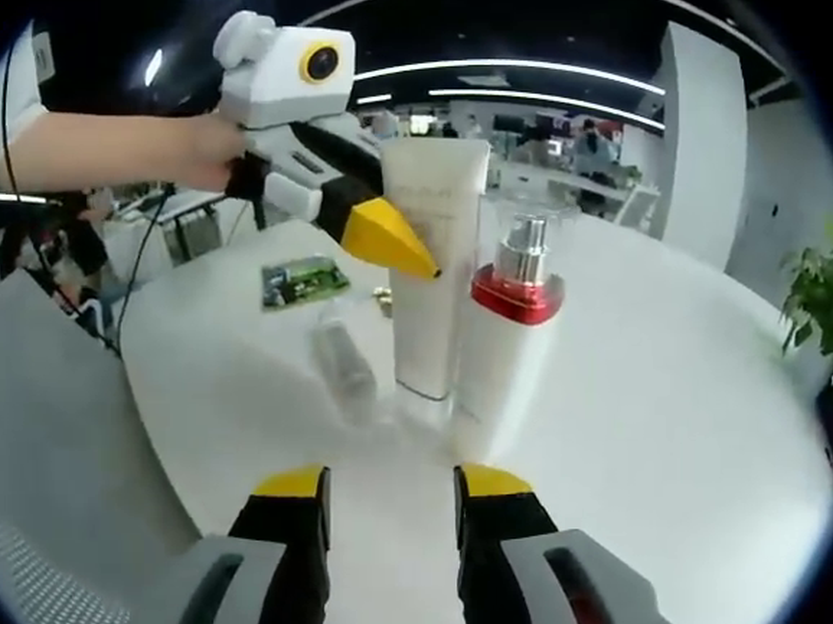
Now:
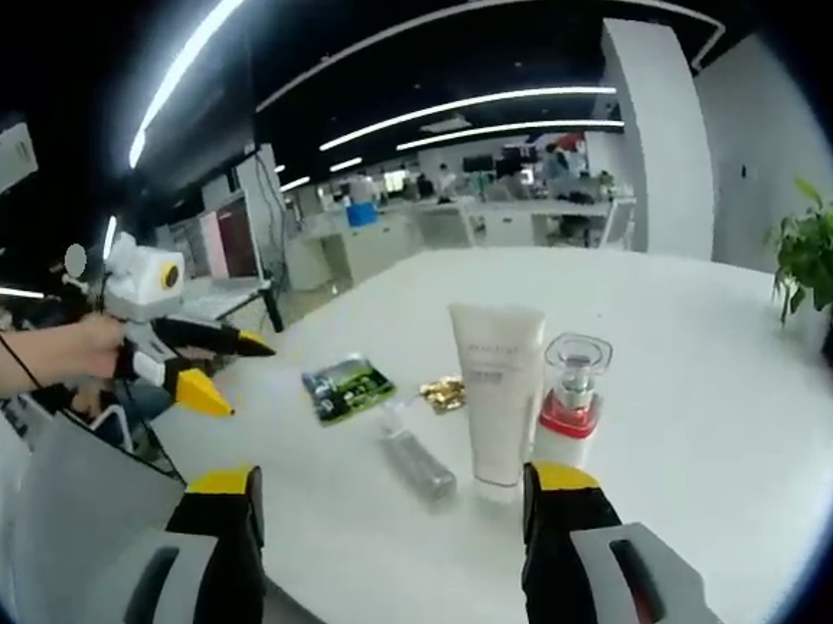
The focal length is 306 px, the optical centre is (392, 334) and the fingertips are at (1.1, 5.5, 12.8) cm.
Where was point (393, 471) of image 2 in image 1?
[314, 363]
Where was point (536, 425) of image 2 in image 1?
[469, 303]
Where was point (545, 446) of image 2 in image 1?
[478, 336]
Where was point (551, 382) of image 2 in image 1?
[492, 246]
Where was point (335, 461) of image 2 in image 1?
[262, 346]
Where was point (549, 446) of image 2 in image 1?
[484, 334]
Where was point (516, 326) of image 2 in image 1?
[452, 160]
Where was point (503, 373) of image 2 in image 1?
[433, 224]
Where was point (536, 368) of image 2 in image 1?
[473, 217]
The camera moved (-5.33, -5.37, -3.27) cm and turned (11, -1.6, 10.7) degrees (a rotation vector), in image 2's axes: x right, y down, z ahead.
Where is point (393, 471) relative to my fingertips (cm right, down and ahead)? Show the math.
In image 1: (314, 363)
Lens distortion: small
With the camera's turn undone = (314, 363) rotated by (-11, 1.6, -10.7) degrees = (333, 437)
Disparity in x = 333 − 393 = -60 px
Pixels from centre = 333 − 392 = -59 px
Depth = (focal length × move right − pixels from centre × move ahead) / disparity = (306 × (-5.33) − (-59) × (-3.27)) / (-60) = (-1630.98 − 192.93) / (-60) = -1823.91 / (-60) = 30.4 cm
Right of the camera ≈ 0.1 cm
Down from the camera ≈ 14.6 cm
From the fingertips = (right, down, depth) − fingertips = (0.1, 14.6, 30.4) − (1.1, 5.5, 12.8) = (-1.0, 9.1, 17.6) cm
Would closing now pinch that exact spot? no
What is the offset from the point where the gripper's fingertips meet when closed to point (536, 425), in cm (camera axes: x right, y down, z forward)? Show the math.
In image 1: (469, 303)
Lens distortion: too large to triangulate
Depth ≈ 17.3 cm
Right of the camera ≈ 9.2 cm
Down from the camera ≈ 5.8 cm
From the fingertips = (right, down, depth) − fingertips = (9.2, 5.8, 17.3) − (1.1, 5.5, 12.8) = (8.1, 0.3, 4.5) cm
Would closing now pinch that exact spot? no
